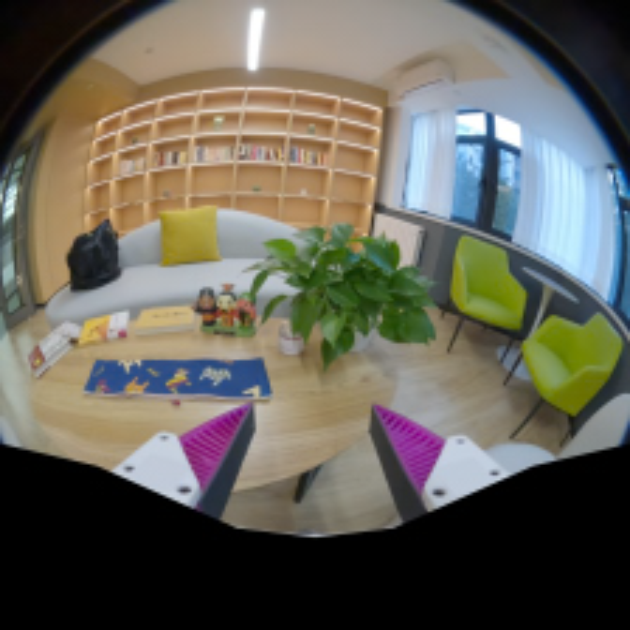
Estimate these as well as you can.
Q1. does the leafy green potted plant seen at (344,291) sit closer to the lens than the spot at (226,437) does
Return a boolean.
A1. false

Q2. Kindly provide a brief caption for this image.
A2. Gripper facing a lounge table

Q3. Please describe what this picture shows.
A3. A two-jawed gripper is positioned before a wooden table holding a leafy plant, books, figurines and a blue patterned cloth, in a lounge with a sofa, green chairs and a lit bookcase.

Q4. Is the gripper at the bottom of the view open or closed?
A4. Open

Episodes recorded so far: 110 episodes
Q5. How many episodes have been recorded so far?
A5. 110 episodes

